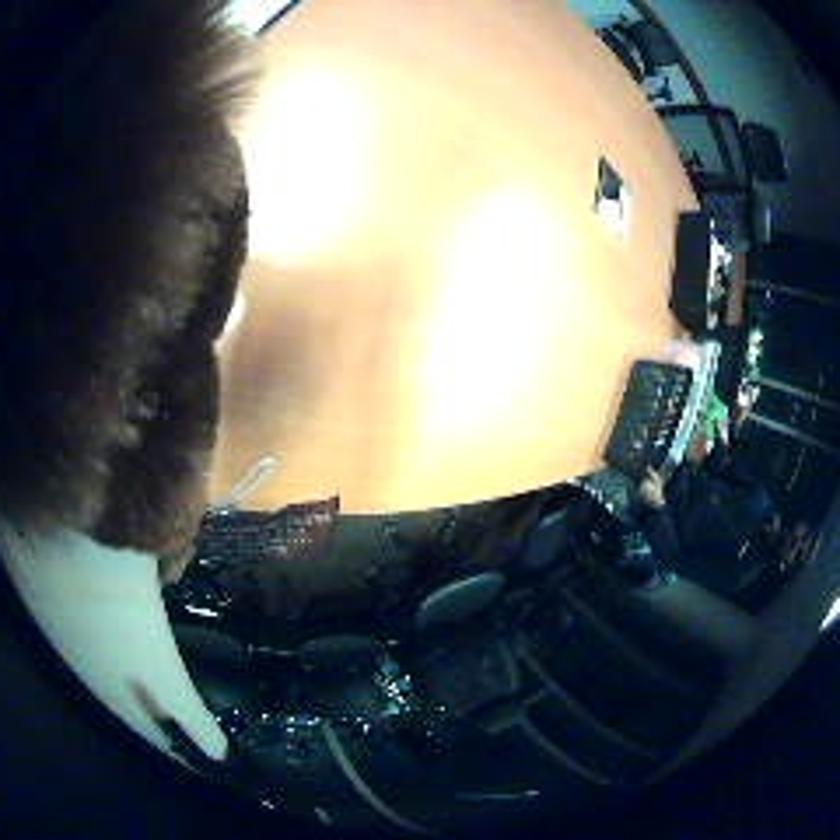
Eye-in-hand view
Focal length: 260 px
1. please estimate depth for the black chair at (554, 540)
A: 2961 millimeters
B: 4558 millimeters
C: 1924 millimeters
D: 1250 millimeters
D
